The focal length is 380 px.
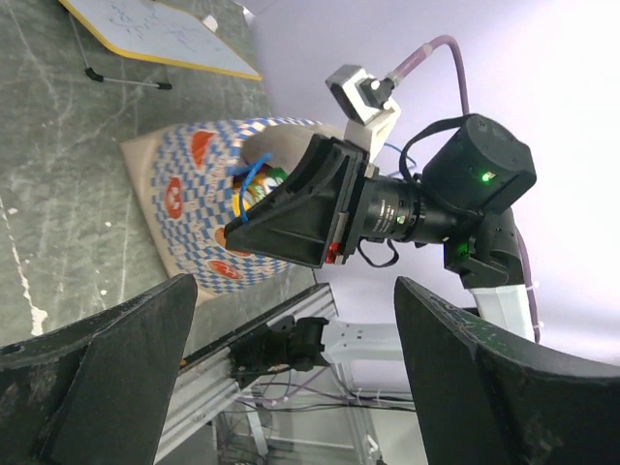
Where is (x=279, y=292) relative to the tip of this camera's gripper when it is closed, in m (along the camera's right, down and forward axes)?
(-0.064, 0.103, 0.665)

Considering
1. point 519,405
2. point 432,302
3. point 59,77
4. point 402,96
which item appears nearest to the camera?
point 519,405

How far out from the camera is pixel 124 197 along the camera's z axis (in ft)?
1.810

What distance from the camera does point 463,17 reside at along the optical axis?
29.08 inches

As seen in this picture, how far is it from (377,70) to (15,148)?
2.274 ft

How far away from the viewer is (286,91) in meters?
0.953

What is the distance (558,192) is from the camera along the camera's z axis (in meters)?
0.719

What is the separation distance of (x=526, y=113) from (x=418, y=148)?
0.692 ft

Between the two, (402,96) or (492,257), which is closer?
(492,257)

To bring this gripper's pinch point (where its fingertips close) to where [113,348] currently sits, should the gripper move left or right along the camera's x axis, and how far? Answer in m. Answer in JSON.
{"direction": "left", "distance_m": 0.045}

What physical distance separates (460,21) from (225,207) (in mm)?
636

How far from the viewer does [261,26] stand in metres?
0.956

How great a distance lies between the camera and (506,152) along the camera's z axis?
0.283 meters

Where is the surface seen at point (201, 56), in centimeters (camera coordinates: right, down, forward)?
(-16.2, -26.8, 56.7)

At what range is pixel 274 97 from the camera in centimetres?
97.1

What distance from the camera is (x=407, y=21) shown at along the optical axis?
0.790m

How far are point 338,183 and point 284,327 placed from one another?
551mm

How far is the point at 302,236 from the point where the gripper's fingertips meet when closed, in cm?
15.6

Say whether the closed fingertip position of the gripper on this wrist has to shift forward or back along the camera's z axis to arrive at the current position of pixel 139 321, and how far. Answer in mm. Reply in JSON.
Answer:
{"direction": "back", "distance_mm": 51}

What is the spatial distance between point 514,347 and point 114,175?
0.582 meters

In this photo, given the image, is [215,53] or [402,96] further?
[402,96]

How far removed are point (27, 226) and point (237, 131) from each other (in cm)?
27.1

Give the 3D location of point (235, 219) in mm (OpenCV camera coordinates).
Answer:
(-60, -13, 311)

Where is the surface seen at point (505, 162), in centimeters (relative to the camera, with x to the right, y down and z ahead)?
(14.5, -5.4, 27.8)

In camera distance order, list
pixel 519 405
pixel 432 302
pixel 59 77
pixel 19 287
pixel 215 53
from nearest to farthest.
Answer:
pixel 519 405 < pixel 432 302 < pixel 19 287 < pixel 59 77 < pixel 215 53

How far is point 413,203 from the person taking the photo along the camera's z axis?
326 mm
